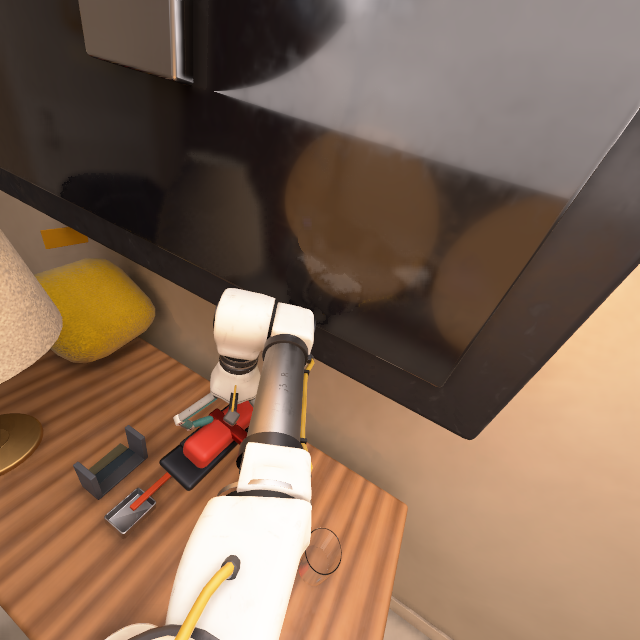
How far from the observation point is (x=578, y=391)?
1.703 feet

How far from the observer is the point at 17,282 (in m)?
0.43

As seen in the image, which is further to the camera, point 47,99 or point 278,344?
point 47,99

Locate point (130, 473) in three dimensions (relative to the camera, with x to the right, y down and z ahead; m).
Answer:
(-0.421, 0.341, 0.624)

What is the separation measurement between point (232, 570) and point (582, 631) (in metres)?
1.19

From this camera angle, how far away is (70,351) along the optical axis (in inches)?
29.24

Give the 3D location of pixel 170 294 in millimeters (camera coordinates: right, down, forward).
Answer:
(-495, -84, 930)

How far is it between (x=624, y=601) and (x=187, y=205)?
1297 mm

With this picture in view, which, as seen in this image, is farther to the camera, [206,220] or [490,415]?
[206,220]

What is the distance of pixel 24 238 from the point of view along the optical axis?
1212 mm

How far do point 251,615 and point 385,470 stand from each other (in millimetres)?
775

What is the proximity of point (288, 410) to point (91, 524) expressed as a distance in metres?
0.57

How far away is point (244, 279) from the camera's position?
51.0 cm

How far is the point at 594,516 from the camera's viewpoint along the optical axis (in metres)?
0.61

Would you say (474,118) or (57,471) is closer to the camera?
(474,118)

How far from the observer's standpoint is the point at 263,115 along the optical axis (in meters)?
0.38

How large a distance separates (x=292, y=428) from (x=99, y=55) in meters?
0.59

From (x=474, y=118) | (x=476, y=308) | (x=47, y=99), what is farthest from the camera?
(x=47, y=99)

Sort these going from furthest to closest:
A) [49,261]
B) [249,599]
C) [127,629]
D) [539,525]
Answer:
[49,261]
[539,525]
[127,629]
[249,599]

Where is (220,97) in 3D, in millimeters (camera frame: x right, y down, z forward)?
(-138, -309, 390)

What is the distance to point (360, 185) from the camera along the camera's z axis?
1.176 feet

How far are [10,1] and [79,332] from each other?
63.9 centimetres

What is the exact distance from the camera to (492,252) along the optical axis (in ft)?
1.07
